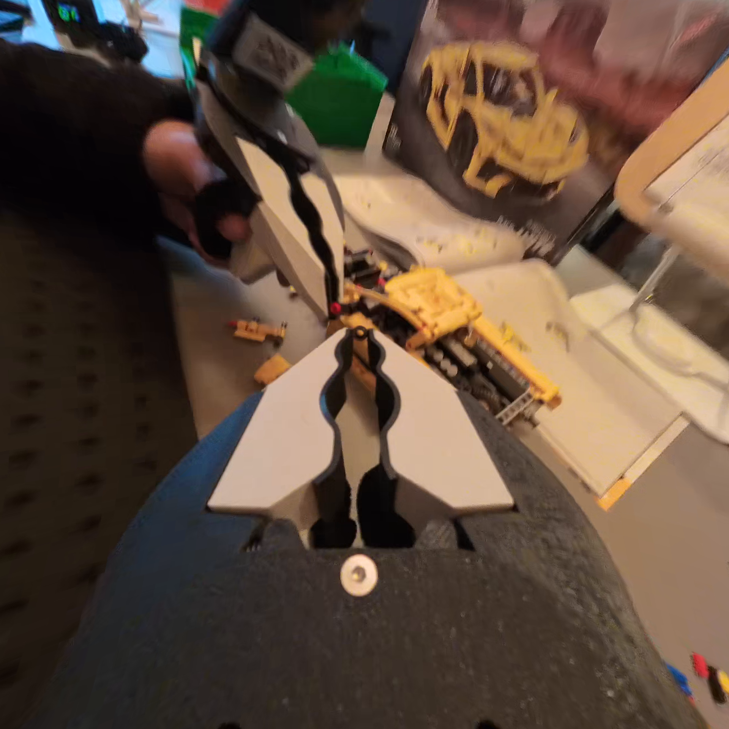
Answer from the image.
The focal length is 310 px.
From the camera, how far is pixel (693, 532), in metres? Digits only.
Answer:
0.245
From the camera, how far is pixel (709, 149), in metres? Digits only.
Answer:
0.286
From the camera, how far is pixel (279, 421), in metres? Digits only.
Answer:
0.085
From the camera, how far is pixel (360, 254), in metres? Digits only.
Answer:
0.322
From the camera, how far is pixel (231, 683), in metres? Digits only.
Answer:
0.039
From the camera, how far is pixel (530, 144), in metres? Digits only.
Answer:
0.411
